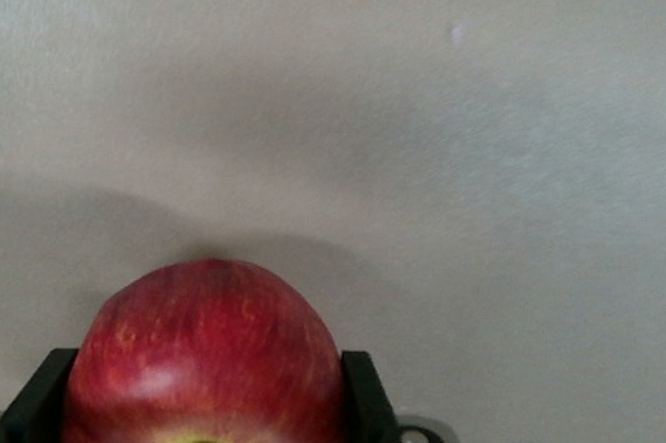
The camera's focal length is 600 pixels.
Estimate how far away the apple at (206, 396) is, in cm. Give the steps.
Actual span ≈ 6.1 cm
Edge pixels: (67, 396), (343, 396)
Span in the image = 343 − 67 = 276 px
Depth = focal length × actual span ÷ span in the image = 600 × 6.1 ÷ 276 = 13.3 cm
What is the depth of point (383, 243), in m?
0.206
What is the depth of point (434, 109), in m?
0.199
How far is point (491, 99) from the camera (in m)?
0.200
